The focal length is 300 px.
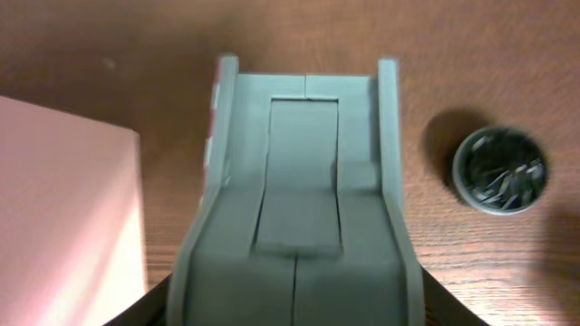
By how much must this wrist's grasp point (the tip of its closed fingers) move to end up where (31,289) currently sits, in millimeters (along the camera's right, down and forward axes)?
(-113, 21, 34)

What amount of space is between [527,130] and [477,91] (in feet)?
0.131

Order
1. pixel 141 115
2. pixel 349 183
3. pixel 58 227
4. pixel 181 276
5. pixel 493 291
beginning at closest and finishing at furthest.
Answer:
pixel 181 276 → pixel 349 183 → pixel 58 227 → pixel 493 291 → pixel 141 115

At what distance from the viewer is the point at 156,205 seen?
0.214m

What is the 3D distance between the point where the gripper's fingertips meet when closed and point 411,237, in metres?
0.129

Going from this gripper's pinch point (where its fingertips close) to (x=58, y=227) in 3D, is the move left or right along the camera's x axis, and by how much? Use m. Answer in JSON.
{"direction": "left", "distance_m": 0.114}

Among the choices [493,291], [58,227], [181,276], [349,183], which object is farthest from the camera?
[493,291]

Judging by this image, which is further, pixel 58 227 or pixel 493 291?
pixel 493 291

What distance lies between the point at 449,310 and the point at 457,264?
0.492ft

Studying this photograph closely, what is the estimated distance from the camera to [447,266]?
189 millimetres

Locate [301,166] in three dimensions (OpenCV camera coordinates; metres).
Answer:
(0.004, 0.001, 0.094)

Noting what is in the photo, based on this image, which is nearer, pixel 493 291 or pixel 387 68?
pixel 387 68

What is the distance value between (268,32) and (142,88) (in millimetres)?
103

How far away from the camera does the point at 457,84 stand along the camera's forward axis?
0.639ft

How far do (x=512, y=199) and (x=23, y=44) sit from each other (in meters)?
0.366

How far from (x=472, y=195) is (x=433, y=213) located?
3.0 cm

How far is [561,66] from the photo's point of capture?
0.188 metres

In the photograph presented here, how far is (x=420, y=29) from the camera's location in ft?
0.655

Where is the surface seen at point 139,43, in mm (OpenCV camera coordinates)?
(-113, -90, 223)

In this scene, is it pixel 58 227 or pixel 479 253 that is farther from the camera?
pixel 479 253

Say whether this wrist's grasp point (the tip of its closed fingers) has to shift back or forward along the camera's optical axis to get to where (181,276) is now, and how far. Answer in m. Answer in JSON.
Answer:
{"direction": "back", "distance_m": 0.028}

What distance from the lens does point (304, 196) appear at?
8.9 cm

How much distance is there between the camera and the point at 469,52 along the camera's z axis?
0.640 ft

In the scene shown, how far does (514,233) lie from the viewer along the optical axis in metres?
0.186

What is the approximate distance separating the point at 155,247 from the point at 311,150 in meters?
0.169

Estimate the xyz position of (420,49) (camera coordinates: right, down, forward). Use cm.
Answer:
(9.1, -7.7, 19.9)

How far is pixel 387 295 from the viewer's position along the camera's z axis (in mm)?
66
